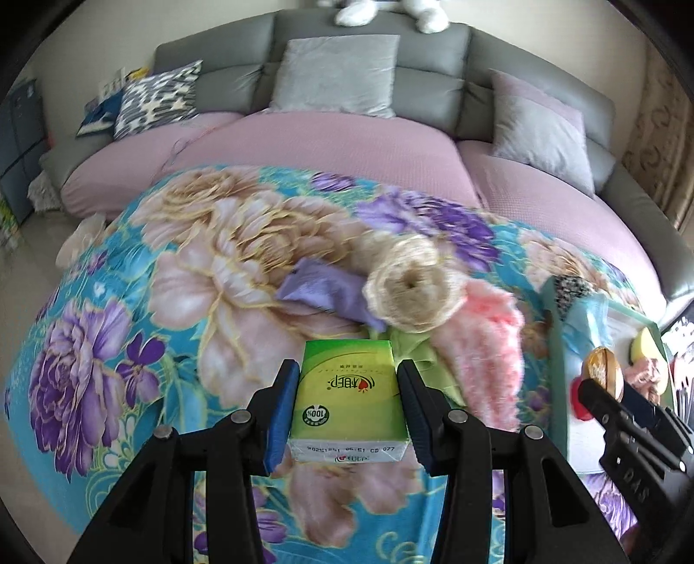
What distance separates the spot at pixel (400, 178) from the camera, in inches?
16.9 in or so.
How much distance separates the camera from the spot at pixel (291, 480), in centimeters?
Looks like 15.3 cm.
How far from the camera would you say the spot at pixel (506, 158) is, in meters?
0.595 m or so.
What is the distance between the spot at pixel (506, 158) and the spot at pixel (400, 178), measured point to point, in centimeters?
The distance is about 45.6 cm.
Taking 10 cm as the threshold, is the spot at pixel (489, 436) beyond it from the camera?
no
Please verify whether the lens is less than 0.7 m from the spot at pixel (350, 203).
yes
